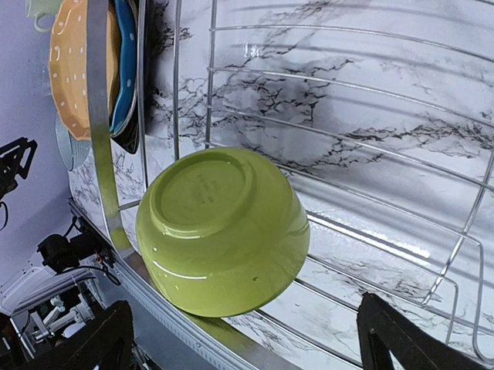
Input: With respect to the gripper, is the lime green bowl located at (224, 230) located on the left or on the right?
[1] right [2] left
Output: [2] left
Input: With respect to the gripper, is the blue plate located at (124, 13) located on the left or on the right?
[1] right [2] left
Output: [2] left
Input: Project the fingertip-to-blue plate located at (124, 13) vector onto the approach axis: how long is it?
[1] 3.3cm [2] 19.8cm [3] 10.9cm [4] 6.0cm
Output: [2] 19.8cm
